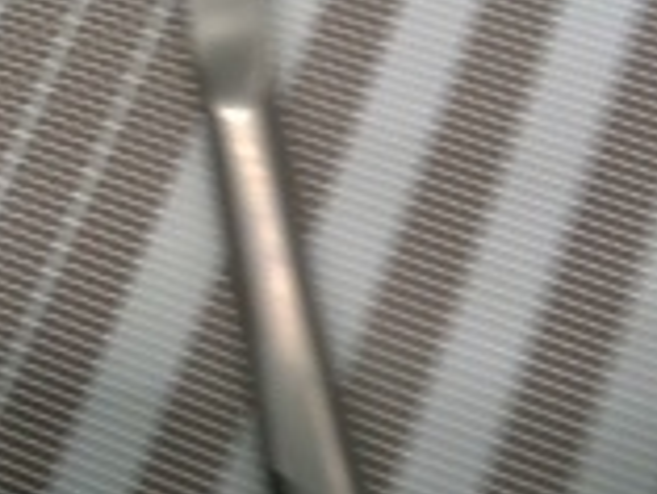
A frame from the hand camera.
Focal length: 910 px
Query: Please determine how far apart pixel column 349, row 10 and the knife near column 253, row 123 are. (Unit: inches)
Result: 0.9 inches
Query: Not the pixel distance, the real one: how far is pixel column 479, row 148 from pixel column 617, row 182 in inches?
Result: 0.8 inches
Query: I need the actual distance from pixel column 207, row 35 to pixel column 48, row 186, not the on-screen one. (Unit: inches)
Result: 1.3 inches
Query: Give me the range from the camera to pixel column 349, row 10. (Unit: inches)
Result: 5.3 inches
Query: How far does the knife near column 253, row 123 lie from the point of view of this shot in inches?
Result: 5.2 inches
